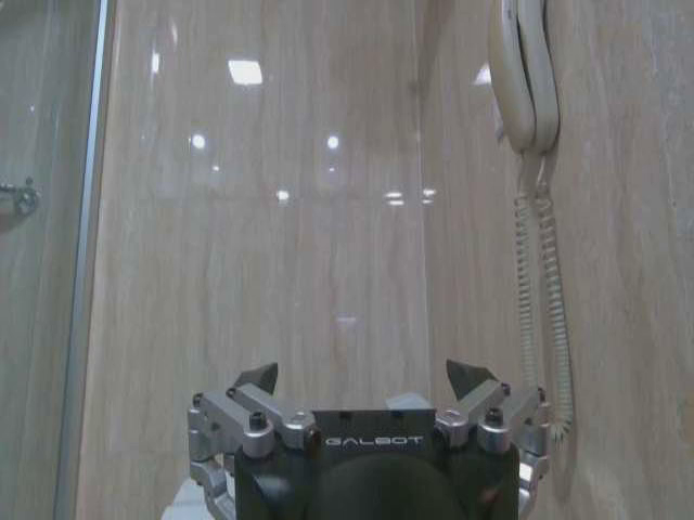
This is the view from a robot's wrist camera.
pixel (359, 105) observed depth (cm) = 121.4
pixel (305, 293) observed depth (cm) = 112.3
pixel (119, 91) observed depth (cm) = 116.2
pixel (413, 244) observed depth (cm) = 116.8
